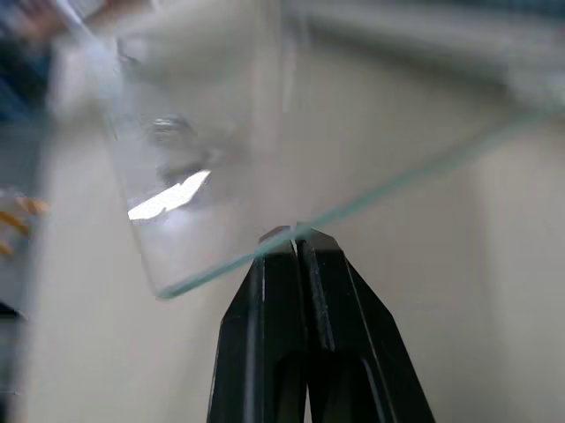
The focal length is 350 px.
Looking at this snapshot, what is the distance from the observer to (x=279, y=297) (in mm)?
63

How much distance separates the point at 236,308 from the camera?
65mm

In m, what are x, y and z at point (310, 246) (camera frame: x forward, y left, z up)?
(0.076, -0.007, -0.008)

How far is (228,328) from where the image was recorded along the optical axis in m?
0.06

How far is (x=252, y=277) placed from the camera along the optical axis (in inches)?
2.76

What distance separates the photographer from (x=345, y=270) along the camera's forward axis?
70mm

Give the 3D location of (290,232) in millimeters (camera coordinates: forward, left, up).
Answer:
(86, -3, -5)

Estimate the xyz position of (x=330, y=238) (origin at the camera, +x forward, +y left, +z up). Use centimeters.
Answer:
(8.2, -1.2, -0.6)

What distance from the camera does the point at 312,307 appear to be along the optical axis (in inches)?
2.58

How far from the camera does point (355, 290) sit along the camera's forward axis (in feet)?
0.22

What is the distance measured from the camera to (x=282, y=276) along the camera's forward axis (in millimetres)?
68

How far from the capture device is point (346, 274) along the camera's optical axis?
0.07 meters
